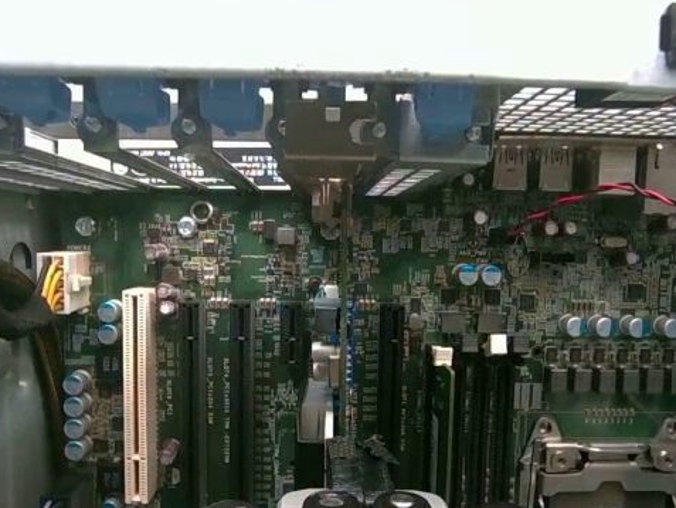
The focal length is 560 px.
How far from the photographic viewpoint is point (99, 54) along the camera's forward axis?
7.8cm

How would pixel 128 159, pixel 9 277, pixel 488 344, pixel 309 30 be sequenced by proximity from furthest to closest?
pixel 488 344 → pixel 9 277 → pixel 128 159 → pixel 309 30

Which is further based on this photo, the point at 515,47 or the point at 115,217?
the point at 115,217

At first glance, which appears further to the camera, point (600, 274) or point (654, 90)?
point (600, 274)

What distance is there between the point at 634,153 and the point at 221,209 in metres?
0.16

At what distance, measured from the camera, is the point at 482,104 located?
0.395 ft

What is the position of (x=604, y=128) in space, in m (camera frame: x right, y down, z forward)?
(0.088, -0.041, 0.186)

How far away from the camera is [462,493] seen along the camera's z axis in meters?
0.23

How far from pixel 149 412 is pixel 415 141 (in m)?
0.16

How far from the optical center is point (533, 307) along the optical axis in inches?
9.22

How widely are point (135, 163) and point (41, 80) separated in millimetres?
39

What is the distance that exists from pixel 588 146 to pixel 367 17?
0.16 m

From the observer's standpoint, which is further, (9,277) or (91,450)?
(91,450)

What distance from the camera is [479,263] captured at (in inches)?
9.16

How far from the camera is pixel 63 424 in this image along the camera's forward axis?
224 mm

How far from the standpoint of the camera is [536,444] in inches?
9.19

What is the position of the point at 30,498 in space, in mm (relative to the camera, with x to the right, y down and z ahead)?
(-122, 97, 213)

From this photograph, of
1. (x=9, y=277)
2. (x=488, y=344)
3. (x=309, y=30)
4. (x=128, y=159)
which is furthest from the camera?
(x=488, y=344)

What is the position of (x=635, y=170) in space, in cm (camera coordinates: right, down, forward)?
(11.0, -3.1, 20.8)

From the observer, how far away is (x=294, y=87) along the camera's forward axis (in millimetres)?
115

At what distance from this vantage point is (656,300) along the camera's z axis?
236mm

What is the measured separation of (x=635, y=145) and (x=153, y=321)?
196mm

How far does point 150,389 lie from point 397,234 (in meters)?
0.12
